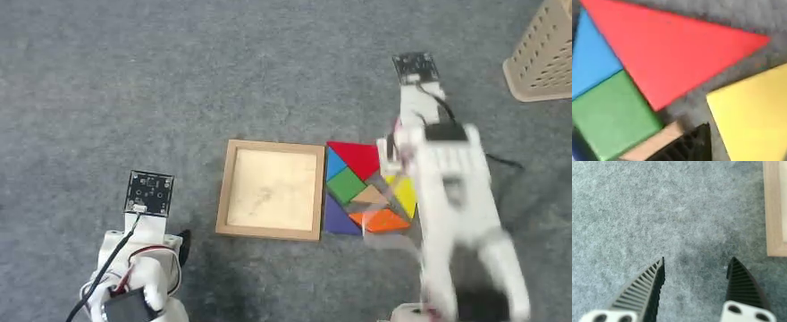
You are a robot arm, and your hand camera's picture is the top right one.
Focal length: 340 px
Prompt: Estimate depth: the red triangle at pixel [667, 55].
Response: 172 mm

Prompt: Guess how far the spot at pixel [626, 127] is from the lens.
Response: 177 mm

Prompt: depth from camera for the yellow triangle at pixel [768, 111]
Response: 170 mm

Prompt: need distance the red triangle at pixel [667, 55] to the yellow triangle at pixel [768, 111]
Response: 59 mm

Prompt: Quick one: depth of the spot at pixel [610, 41]?
Response: 174 mm

